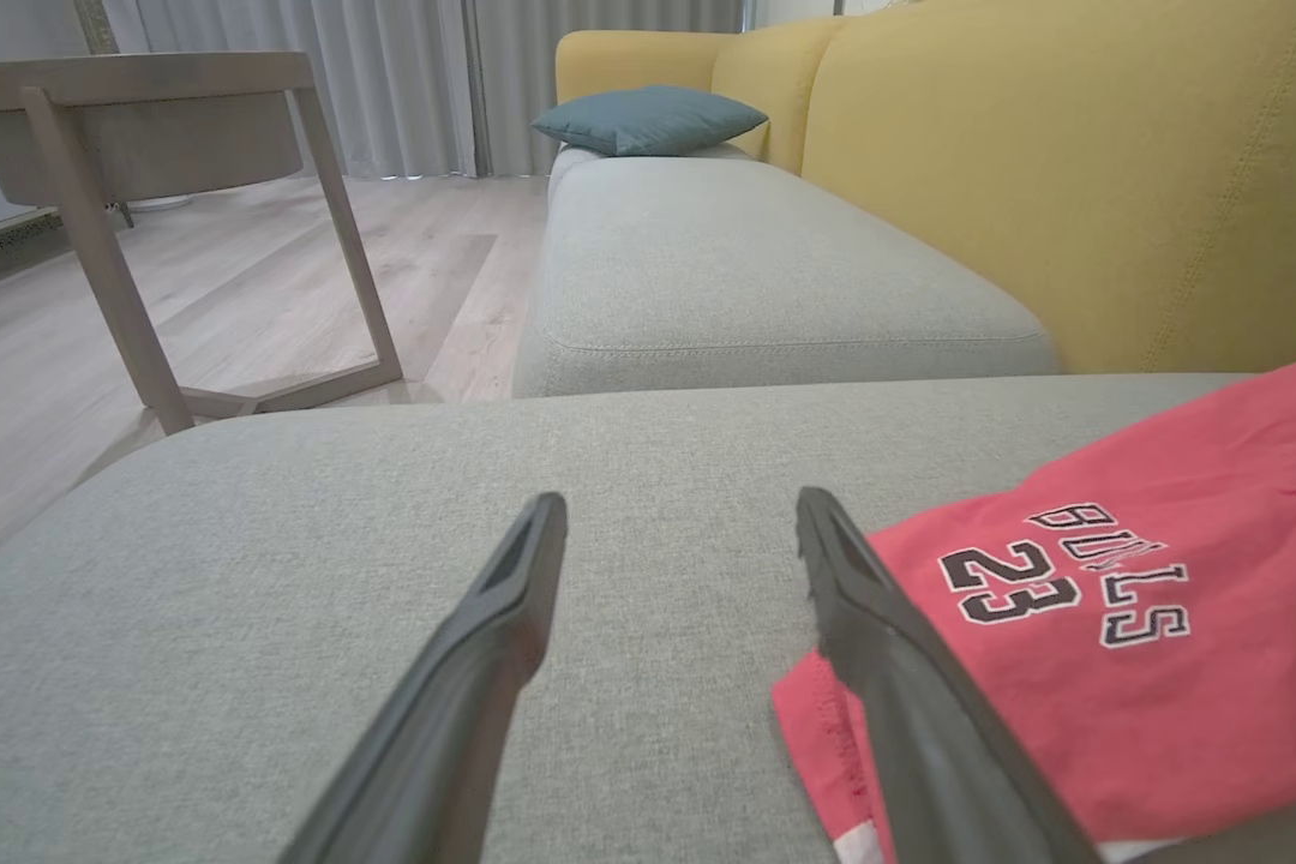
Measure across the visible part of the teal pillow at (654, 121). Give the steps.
Real size ~ 64.1 cm
Opposite edges: (535, 121), (766, 121)
Apparent size = 766 - 535 = 231 px
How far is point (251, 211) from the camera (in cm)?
243.8
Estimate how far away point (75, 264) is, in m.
1.800
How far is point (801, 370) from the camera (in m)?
0.548
